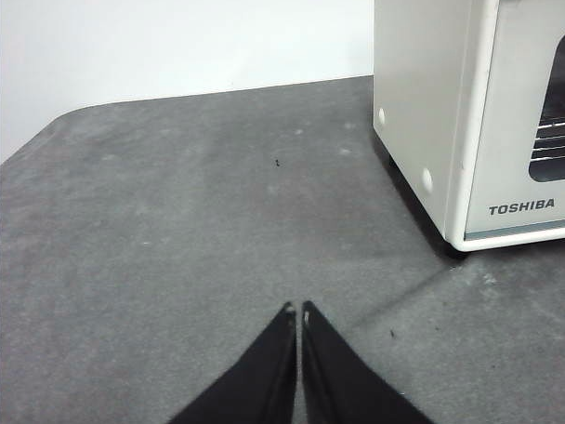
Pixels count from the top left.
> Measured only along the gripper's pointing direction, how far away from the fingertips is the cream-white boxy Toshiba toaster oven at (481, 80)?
The cream-white boxy Toshiba toaster oven at (481, 80): 0.103 meters.
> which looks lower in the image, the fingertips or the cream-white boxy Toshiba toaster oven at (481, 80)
In the image, the fingertips appear lower than the cream-white boxy Toshiba toaster oven at (481, 80).
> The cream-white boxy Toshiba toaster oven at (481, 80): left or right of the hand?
Right, no doubt.
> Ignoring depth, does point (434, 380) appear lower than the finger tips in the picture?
Yes.
